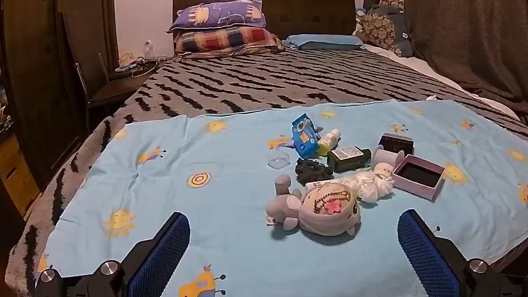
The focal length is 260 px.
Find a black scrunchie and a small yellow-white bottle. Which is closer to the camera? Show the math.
Black scrunchie: pixel (312, 172), depth ≈ 41.9 cm
Small yellow-white bottle: pixel (329, 140), depth ≈ 50.5 cm
Depths: 41.9 < 50.5
Closer: black scrunchie
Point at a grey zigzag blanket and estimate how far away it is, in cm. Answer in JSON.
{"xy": [274, 82], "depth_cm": 98.2}
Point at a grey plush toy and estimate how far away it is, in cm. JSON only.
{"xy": [316, 210], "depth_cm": 30.5}
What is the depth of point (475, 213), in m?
0.323
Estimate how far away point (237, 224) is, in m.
0.336
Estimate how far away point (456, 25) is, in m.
1.117
